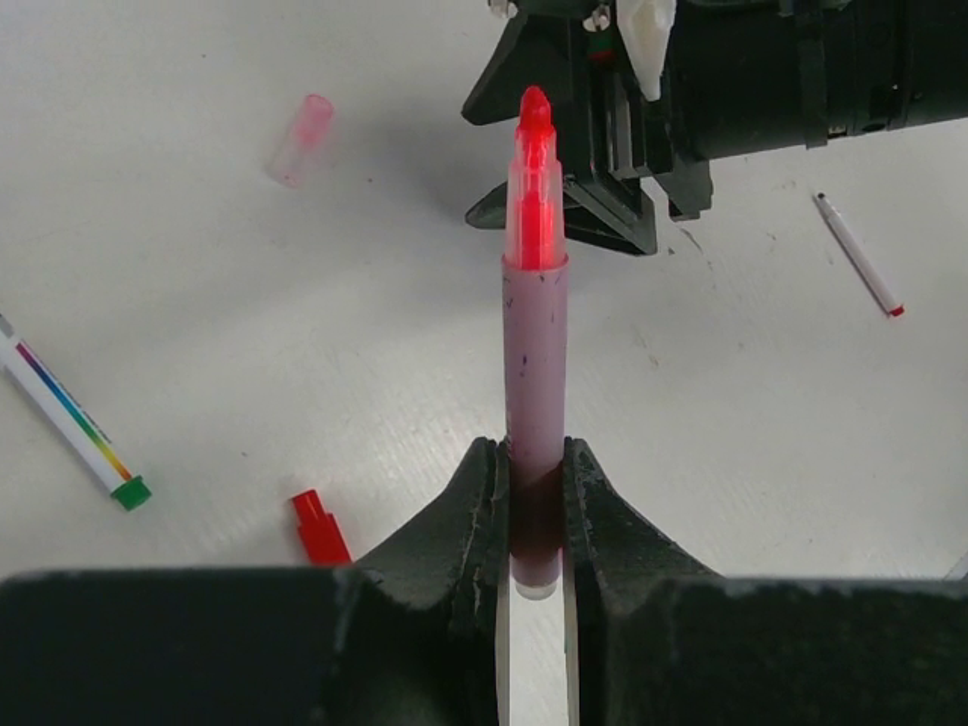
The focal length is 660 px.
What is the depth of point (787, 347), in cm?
35.4
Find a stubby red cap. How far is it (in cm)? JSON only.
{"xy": [318, 528], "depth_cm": 23.3}
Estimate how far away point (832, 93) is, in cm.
17.5
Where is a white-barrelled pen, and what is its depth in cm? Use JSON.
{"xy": [847, 241], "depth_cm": 38.8}
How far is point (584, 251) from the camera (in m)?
0.314
